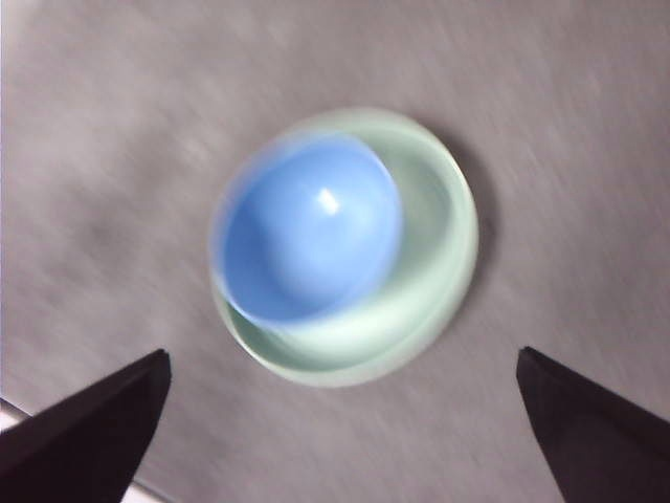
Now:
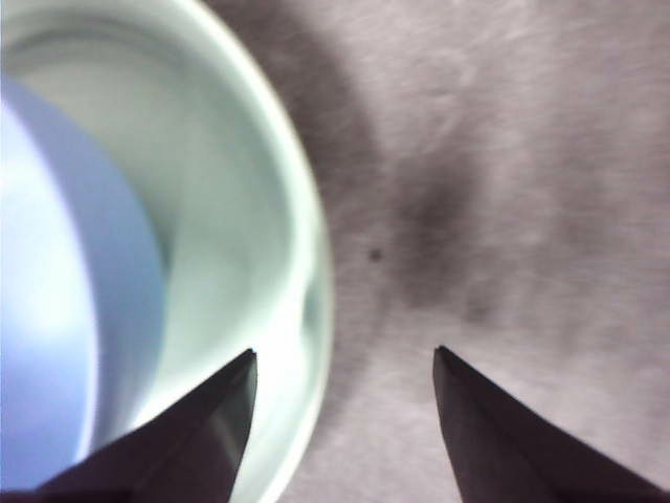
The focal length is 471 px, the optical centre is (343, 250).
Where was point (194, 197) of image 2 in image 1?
[405, 214]
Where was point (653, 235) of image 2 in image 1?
[614, 210]
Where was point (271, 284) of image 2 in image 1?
[441, 248]
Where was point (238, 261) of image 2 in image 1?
[424, 239]
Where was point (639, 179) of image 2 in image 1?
[605, 189]
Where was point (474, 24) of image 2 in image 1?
[529, 140]
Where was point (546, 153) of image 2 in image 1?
[564, 183]
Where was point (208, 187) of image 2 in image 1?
[412, 209]
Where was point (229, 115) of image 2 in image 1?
[424, 180]
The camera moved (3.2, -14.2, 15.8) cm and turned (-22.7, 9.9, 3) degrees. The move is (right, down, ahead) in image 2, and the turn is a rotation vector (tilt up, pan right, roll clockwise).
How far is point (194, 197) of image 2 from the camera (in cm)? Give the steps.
Same point in image 1: (405, 214)
Lens distortion: small
Without the rotation = (405, 214) rotated by (22.7, -9.9, -3) degrees = (317, 9)
Parallax in y = 9 − 197 = -188 px
Pixels from centre = 9 − 250 = -241 px
Depth = (focal length × move down − pixels from centre × move ahead) / parallax = (471 × (-14.2) − (-241) × 15.8) / (-188) = (-6688.2 − (-3807.8)) / (-188) = -2880.4 / (-188) = 15.3 cm
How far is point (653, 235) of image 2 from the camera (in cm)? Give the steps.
Same point in image 1: (614, 210)
Lens distortion: small
Without the rotation = (614, 210) rotated by (22.7, -9.9, -3) degrees = (532, 3)
Parallax in y = 3 − 235 = -232 px
Pixels from centre = 3 − 250 = -247 px
Depth = (focal length × move down − pixels from centre × move ahead) / parallax = (471 × (-14.2) − (-247) × 15.8) / (-232) = (-6688.2 − (-3902.6)) / (-232) = -2785.6 / (-232) = 12.0 cm
